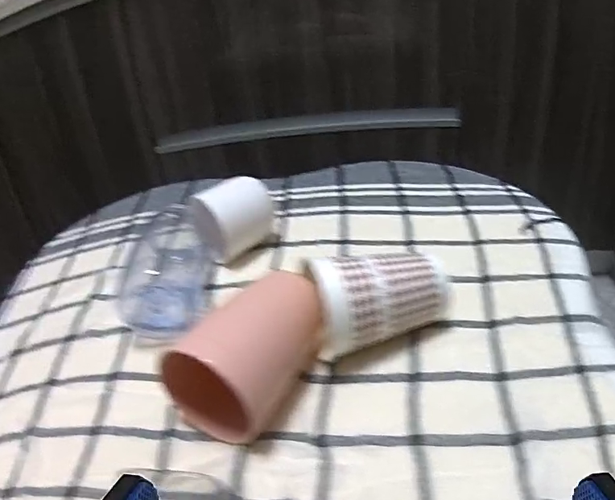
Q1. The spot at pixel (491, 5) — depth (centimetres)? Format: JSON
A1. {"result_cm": 75.5}

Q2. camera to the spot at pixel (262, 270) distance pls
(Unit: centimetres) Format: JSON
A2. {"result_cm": 44.4}

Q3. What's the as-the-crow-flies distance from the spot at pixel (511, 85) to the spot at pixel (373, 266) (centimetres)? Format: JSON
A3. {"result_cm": 69.0}

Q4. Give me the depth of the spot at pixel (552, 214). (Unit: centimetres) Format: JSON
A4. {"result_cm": 46.6}

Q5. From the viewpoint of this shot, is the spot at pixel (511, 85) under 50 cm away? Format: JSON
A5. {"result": false}

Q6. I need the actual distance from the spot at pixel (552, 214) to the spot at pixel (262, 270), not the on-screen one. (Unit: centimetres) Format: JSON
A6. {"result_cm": 29.7}

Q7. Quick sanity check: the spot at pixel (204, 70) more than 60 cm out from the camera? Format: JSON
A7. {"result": true}

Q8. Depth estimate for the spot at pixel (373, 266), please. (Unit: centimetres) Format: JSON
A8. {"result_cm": 32.6}

